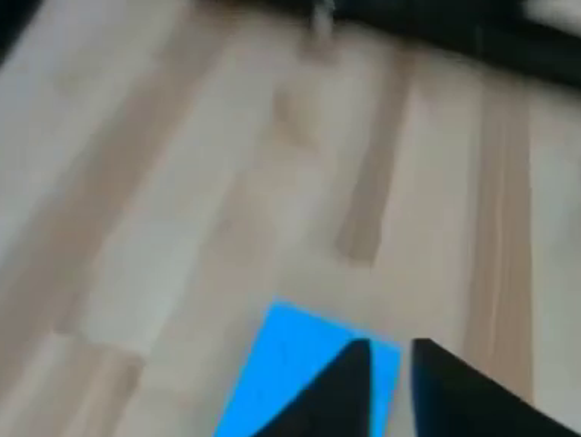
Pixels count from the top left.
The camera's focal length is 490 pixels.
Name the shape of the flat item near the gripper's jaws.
Four-sided, roughly rectangular
Please give the horizontal and the vertical move that line up the jaws with the spot seen at (292, 366). Answer in a sentence.
Move 1.3 inches left and 1.9 inches down.
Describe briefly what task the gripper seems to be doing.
Reaching for a blue item
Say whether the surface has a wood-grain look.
Yes, it looks like light wood with darker strips.
Along the direction of approach, how far does the spot seen at (292, 366) lie ahead of the tips? Tell me briefly.
3.3 inches in the pointing direction.
